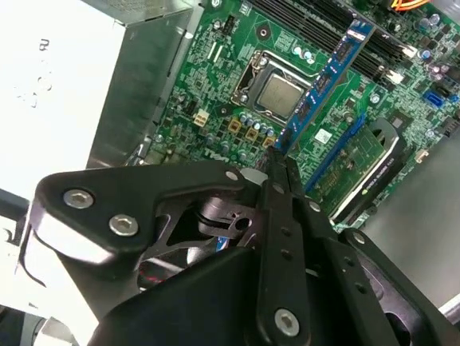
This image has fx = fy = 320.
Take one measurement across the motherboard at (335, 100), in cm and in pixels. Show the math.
True span ≈ 24.7 cm
Edges: (189, 49), (442, 137)
Span in the image = √((442 − 189)² + (137 − 49)²) = 268 px
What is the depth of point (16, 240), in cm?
18.1
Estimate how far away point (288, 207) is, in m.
0.12
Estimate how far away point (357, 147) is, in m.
0.27
